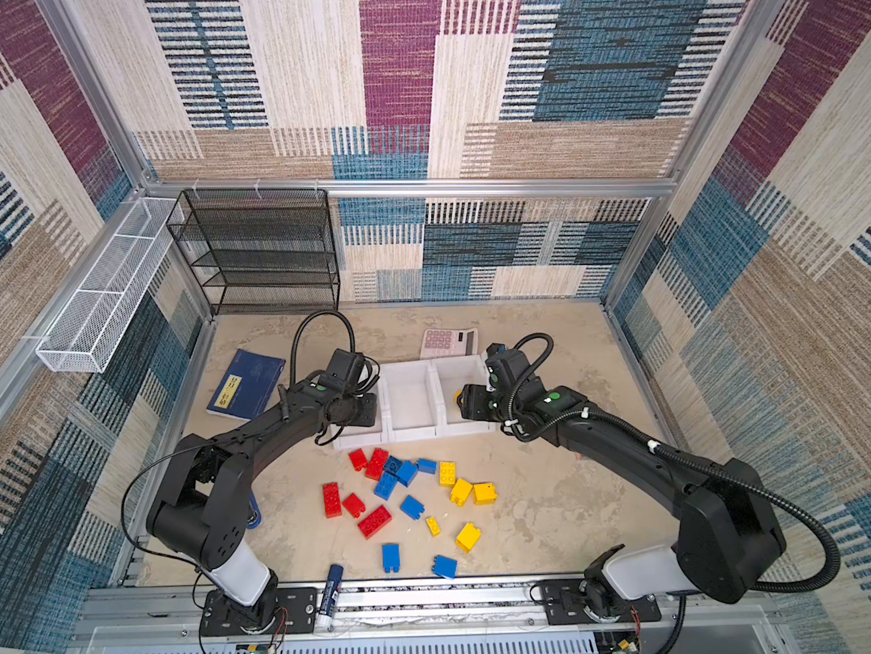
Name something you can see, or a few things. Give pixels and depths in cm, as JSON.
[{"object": "red lego low brick", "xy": [380, 516], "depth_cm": 83.5}, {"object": "yellow lego right brick", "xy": [484, 494], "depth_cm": 85.6}, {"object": "blue lego centre brick", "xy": [412, 507], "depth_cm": 86.2}, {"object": "blue lego", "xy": [443, 566], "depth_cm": 79.4}, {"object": "white wire mesh basket", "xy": [86, 330], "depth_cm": 72.4}, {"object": "black mesh shelf rack", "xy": [255, 251], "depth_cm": 112.0}]
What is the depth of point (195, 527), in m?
0.456
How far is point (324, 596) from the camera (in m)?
0.748
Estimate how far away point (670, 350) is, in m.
1.011
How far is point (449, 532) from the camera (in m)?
0.829
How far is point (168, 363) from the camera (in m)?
1.064
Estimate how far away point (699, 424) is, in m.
0.920
